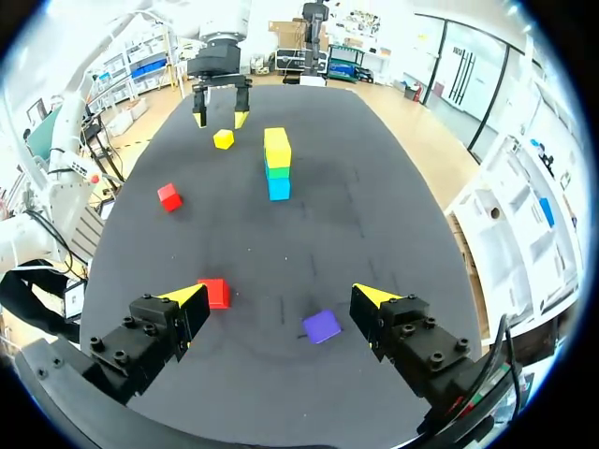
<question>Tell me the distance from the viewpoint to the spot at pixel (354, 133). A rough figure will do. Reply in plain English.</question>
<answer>Measured from the camera, the spot at pixel (354, 133) is 0.45 m away.</answer>
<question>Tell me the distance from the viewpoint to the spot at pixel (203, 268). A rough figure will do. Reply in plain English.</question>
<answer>Measured from the camera, the spot at pixel (203, 268) is 0.24 m away.</answer>
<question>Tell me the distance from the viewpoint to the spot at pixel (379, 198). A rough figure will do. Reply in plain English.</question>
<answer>Measured from the camera, the spot at pixel (379, 198) is 0.33 m away.</answer>
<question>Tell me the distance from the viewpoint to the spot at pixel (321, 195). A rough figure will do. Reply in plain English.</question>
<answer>Measured from the camera, the spot at pixel (321, 195) is 0.32 m away.</answer>
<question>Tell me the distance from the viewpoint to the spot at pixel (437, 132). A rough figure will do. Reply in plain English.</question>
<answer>Measured from the camera, the spot at pixel (437, 132) is 2.29 m away.</answer>
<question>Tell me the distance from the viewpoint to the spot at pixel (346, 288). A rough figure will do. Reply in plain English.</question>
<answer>Measured from the camera, the spot at pixel (346, 288) is 0.23 m away.</answer>
